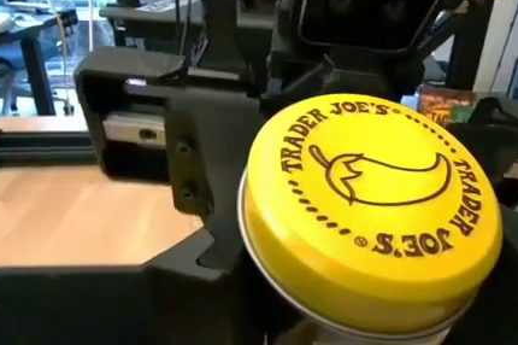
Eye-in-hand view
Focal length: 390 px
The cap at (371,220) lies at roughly 6.5cm from the camera.
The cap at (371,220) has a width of 4.5cm.
